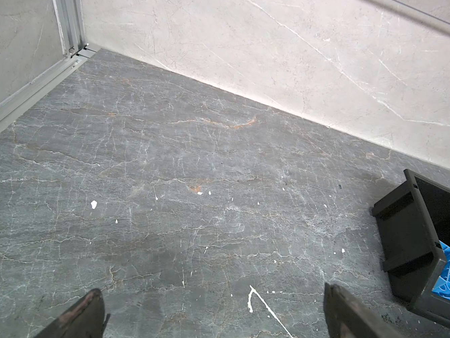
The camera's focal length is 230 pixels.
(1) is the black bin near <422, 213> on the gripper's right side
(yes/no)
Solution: Yes.
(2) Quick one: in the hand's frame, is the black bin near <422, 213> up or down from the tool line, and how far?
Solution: 0.081 m down.
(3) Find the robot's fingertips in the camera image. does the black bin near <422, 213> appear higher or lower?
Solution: Higher.
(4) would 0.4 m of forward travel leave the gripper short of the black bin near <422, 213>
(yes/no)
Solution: No.
